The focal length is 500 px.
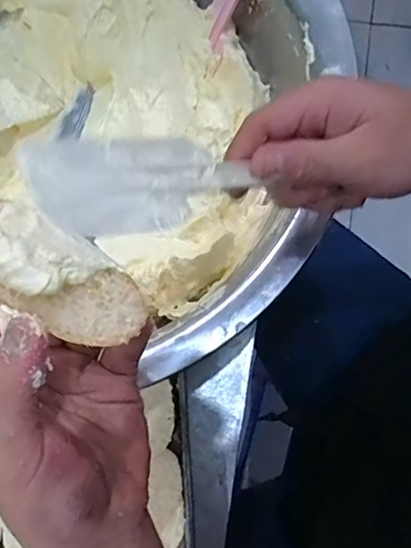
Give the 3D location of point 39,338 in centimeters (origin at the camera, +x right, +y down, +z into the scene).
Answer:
(-5.9, 2.3, 16.9)

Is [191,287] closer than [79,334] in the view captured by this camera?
No

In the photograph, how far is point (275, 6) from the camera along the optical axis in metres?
0.436

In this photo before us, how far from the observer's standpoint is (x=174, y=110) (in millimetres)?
492

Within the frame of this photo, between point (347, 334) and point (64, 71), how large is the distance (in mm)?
428

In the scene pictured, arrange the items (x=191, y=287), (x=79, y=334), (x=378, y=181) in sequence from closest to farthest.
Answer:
1. (x=79, y=334)
2. (x=378, y=181)
3. (x=191, y=287)

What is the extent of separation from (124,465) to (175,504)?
0.842 feet

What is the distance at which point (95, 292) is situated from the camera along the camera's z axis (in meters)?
0.187

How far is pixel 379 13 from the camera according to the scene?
1322 mm

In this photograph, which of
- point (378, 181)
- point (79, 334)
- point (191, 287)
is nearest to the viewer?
point (79, 334)

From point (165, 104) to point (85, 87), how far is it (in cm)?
11.8

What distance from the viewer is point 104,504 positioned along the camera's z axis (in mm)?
203

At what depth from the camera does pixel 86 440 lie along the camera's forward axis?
21.8cm

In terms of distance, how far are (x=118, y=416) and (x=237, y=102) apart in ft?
1.140

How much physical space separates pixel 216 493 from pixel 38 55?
49.5cm

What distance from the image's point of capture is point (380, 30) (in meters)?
1.268

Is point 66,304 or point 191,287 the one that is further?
point 191,287

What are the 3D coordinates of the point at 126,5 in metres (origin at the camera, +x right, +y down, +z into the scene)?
(-0.084, -0.273, 0.513)

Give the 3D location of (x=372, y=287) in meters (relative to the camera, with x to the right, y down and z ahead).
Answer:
(0.184, 0.018, 0.590)

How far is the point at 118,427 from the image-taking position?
0.226 m

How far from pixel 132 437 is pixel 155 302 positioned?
19.9 cm

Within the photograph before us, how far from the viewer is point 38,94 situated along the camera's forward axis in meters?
0.529
